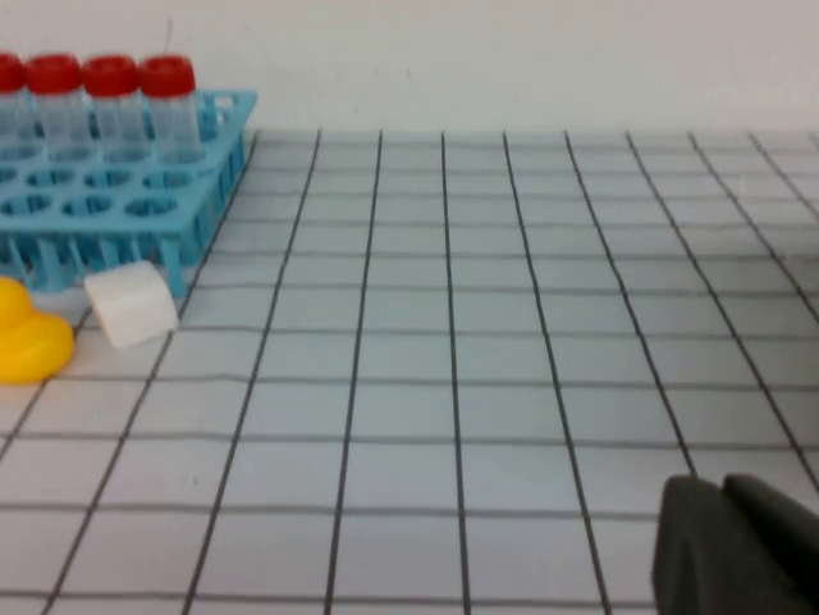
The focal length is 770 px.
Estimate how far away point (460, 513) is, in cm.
30.0
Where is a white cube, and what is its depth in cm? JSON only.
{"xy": [129, 295], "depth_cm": 36.2}
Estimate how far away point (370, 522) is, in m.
0.30
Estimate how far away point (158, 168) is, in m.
0.41
